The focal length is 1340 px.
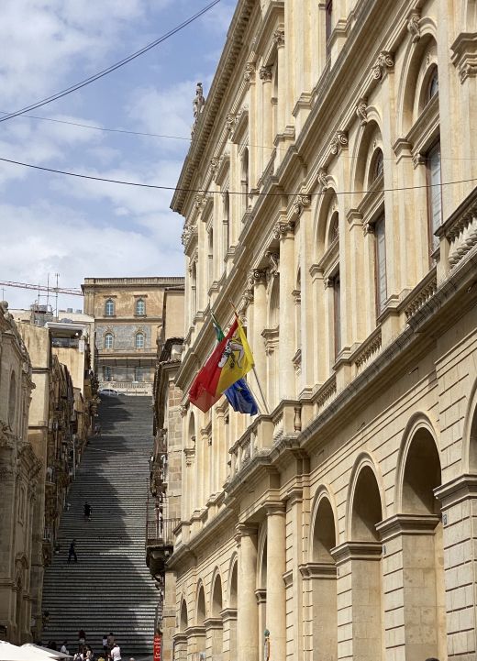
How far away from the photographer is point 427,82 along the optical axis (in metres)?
22.6

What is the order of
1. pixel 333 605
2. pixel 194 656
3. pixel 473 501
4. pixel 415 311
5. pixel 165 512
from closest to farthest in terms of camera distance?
pixel 473 501 → pixel 415 311 → pixel 333 605 → pixel 194 656 → pixel 165 512

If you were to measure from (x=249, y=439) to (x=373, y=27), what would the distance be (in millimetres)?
12974

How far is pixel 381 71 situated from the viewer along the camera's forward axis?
951 inches

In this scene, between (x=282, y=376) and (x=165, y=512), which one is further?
(x=165, y=512)

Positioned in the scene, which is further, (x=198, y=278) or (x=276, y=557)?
(x=198, y=278)

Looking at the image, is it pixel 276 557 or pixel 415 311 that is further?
pixel 276 557

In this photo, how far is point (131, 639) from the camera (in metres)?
61.7

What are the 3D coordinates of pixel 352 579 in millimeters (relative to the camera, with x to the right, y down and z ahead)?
(2099, 4586, 24703)

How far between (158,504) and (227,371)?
32.4m

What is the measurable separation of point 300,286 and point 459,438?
12603 mm

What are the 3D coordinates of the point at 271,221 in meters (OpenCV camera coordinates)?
(0.83, -2.71, 33.34)

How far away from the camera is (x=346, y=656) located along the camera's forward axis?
24984 millimetres

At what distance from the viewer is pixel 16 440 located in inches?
2400

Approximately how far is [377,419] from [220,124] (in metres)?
22.3

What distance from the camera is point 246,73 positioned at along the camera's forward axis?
3831 cm

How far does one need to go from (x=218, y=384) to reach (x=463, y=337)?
13.4m

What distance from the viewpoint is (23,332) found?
2864 inches

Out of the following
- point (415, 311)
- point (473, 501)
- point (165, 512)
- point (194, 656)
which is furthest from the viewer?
point (165, 512)

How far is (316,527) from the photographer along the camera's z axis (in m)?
28.3

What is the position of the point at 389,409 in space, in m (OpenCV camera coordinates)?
(2.56, 1.34, 22.81)

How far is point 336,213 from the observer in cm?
2841

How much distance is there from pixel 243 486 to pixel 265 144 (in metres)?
9.11
